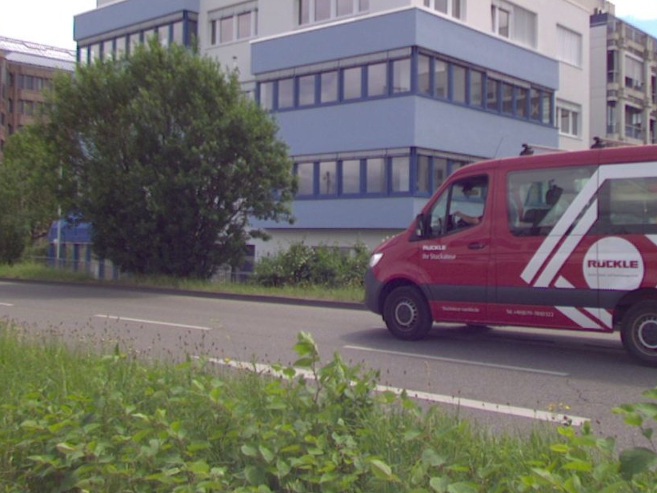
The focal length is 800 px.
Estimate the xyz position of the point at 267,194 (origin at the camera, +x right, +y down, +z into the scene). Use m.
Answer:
(-1.46, -1.23, 19.47)

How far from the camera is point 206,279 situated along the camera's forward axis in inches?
812

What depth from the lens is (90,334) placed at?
11494 mm

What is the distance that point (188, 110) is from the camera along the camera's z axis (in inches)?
745

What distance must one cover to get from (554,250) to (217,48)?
31.3 metres

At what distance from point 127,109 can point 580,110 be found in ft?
95.8

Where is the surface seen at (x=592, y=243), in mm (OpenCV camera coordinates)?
(2890, -33, 8629)

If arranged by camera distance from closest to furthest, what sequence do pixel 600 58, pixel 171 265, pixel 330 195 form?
pixel 171 265, pixel 330 195, pixel 600 58

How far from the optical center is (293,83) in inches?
1309

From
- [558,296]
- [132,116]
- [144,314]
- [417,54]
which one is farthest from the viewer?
[417,54]

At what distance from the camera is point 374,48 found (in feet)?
98.9

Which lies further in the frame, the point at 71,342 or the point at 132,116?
the point at 132,116

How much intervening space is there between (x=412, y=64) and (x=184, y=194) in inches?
516

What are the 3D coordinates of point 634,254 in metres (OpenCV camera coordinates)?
(3.23, 0.08, 8.34)

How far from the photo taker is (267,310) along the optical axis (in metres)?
14.8

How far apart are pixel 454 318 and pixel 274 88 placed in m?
25.5

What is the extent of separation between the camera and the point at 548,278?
899 centimetres

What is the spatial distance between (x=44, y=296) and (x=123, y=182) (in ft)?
10.2

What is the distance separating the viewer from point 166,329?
11.9 meters

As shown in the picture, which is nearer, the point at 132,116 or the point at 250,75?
the point at 132,116

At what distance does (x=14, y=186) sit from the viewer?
27.4 meters

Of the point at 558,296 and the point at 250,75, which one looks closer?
the point at 558,296

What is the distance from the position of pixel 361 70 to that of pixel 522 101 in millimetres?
11109
